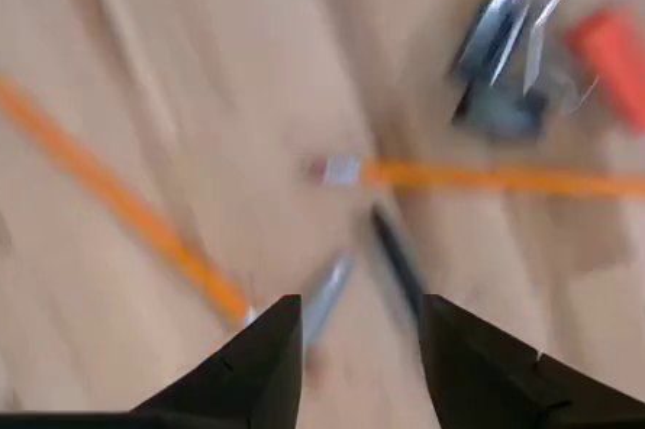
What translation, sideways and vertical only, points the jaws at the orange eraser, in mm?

Right: 96 mm / up: 60 mm.

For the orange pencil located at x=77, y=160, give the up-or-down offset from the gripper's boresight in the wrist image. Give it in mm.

Up: 10 mm.

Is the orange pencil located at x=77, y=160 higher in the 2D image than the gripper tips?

Yes.

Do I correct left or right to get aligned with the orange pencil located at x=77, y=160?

Left.

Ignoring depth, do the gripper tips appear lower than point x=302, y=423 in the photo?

No.

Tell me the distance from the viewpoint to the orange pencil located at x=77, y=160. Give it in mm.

220 mm.

